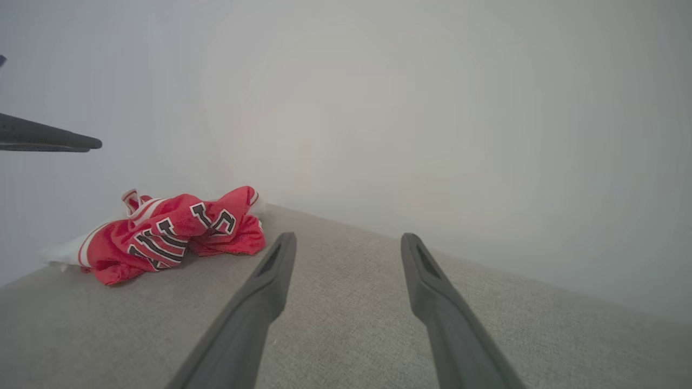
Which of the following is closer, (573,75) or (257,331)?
(257,331)

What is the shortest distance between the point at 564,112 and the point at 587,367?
0.846 ft

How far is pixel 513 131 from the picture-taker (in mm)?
325

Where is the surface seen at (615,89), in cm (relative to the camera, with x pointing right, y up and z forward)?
(27.9, 10.8, 26.1)

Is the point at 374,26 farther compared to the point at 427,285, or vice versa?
the point at 374,26

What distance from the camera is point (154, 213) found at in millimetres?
292

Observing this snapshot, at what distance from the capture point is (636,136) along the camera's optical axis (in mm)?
264

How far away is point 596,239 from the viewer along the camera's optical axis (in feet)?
1.03

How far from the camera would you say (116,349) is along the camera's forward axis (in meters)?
0.20

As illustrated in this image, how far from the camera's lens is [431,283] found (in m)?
0.08

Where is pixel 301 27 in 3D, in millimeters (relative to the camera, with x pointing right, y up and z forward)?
(-70, 274, 434)

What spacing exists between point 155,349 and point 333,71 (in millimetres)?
415

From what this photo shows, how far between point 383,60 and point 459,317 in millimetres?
388

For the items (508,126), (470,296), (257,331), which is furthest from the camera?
(508,126)

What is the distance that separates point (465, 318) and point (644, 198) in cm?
36.5

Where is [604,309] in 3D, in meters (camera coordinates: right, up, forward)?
(0.207, -0.092, 0.203)

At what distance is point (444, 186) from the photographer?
0.40 meters

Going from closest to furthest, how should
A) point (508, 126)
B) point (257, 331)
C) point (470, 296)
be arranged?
point (257, 331)
point (470, 296)
point (508, 126)

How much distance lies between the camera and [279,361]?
0.18m

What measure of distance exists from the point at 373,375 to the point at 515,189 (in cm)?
29.8

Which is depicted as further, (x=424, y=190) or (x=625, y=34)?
(x=424, y=190)

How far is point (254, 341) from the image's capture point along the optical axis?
7.0 cm

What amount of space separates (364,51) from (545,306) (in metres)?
0.38
